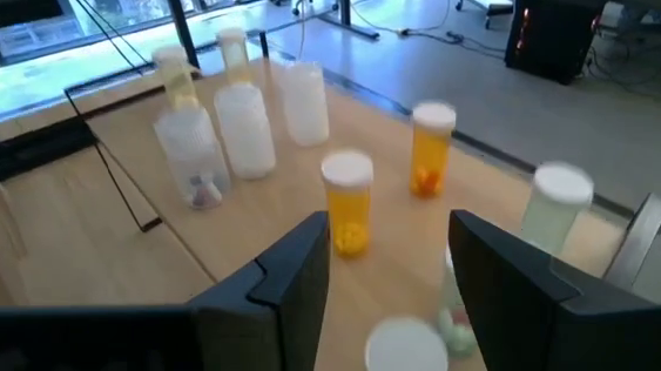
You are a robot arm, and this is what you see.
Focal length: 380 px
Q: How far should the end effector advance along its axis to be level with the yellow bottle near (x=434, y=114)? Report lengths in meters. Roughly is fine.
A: 0.13 meters
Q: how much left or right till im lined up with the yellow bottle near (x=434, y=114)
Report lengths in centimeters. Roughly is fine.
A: Right by 3 centimeters
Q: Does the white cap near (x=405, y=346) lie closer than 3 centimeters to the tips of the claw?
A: Nope
